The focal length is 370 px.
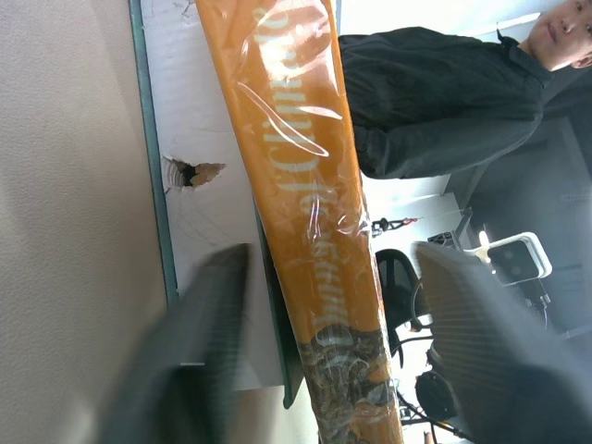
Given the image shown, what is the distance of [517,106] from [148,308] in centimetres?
97.1

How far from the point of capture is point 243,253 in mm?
102

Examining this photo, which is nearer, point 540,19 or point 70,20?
point 70,20

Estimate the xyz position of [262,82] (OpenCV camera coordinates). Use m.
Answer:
(-0.008, -0.032, 0.083)

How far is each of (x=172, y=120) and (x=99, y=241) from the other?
0.04 metres

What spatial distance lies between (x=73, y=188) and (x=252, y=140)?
0.04 meters

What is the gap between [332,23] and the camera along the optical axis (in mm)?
84

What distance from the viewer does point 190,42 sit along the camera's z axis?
0.11m

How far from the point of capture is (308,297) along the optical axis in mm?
97

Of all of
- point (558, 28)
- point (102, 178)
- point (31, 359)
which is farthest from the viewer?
point (558, 28)

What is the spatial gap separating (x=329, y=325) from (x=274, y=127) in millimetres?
54

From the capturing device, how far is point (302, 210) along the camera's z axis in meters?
0.09

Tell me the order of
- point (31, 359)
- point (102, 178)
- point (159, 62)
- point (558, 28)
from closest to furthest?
1. point (31, 359)
2. point (102, 178)
3. point (159, 62)
4. point (558, 28)

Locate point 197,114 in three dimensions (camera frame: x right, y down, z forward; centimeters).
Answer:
(-3.0, -3.3, 10.9)

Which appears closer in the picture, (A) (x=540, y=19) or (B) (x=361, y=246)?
(B) (x=361, y=246)

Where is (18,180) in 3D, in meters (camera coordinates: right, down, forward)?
(-0.052, -0.008, 0.068)

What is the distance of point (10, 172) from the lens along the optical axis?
0.218 ft

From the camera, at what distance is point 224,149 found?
0.348 ft

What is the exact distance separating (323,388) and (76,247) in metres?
0.07

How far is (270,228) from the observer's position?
0.308 feet

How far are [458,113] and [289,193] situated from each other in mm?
868

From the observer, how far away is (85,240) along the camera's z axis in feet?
0.27

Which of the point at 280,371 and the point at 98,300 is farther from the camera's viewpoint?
the point at 280,371
